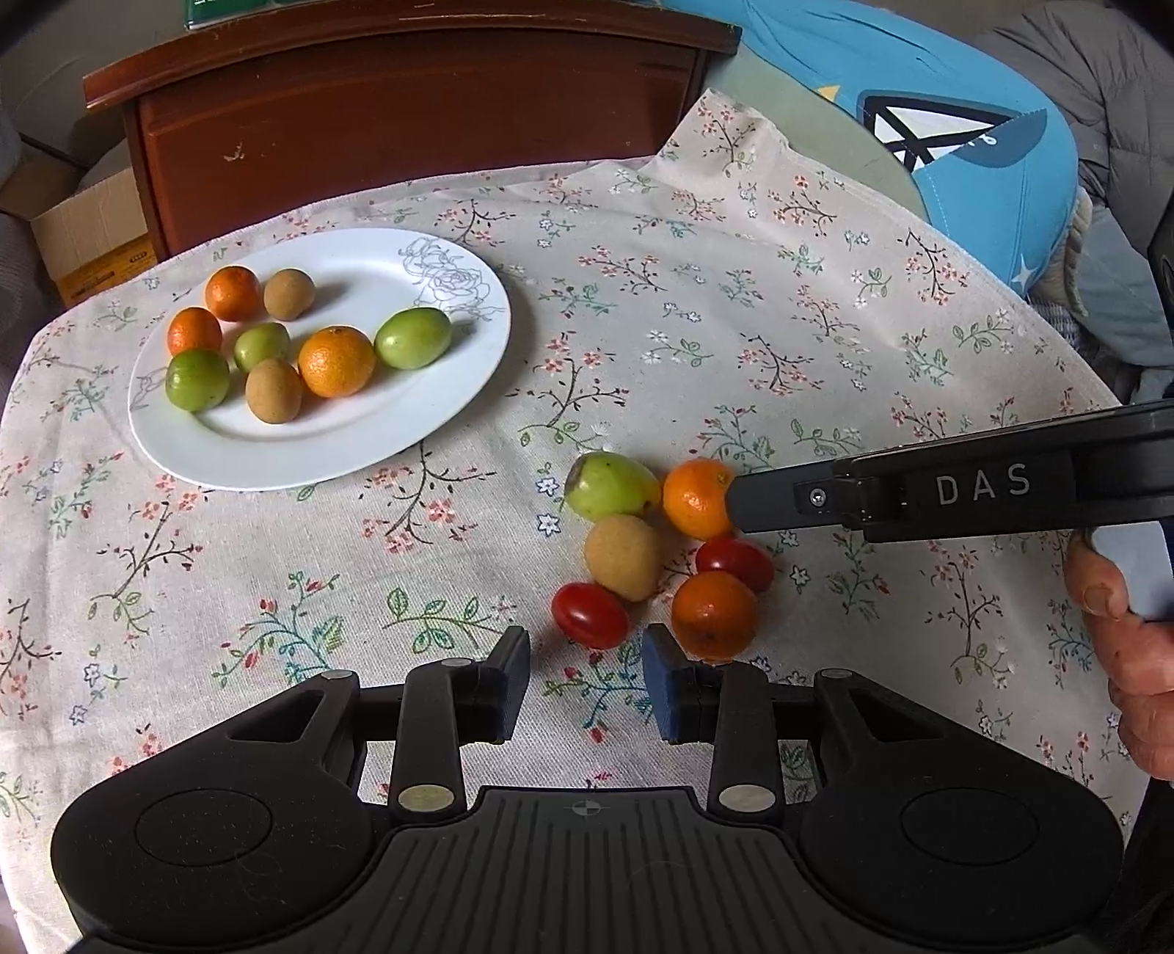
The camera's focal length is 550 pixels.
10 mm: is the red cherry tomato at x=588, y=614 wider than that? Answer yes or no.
Yes.
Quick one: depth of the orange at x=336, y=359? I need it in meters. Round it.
0.21 m.
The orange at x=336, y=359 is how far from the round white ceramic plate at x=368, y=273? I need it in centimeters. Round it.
11 cm.
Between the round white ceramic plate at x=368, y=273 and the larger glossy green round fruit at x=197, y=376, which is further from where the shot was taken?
The round white ceramic plate.
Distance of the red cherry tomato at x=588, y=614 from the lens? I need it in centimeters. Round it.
18 cm.
